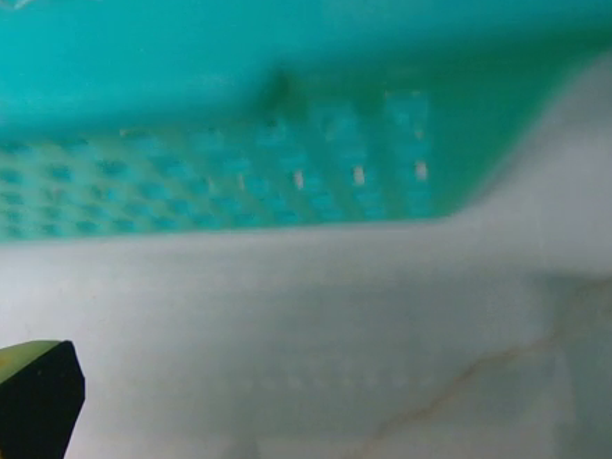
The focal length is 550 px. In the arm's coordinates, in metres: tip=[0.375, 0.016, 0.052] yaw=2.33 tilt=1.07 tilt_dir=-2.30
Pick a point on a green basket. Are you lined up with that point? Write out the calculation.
Green basket: at (38, 92)
Where the gripper would land, going straight down: (368, 414)
Error right in the image ≈ -0.019 m
Error up in the image ≈ 0.009 m
Image right, in the arm's axes = (cos(yaw), sin(yaw)) = (cos(2.33), sin(2.33)) = (-0.688, 0.725)
Image up, in the arm's axes = (-sin(yaw), cos(yaw)) = (-0.725, -0.688)
Move = error right · image right + error up · image up = -0.019 · (-0.688, 0.725) + 0.009 · (-0.725, -0.688) = (0.007, -0.020) m
Goal = tip + move = (0.375, 0.016) + (0.007, -0.020) = (0.382, -0.004) m
Distance to move = √(0.007² + (-0.020)²) = 0.021 m
Lined up (within 0.02 m)? 0.021 ≥ 0.02, so no
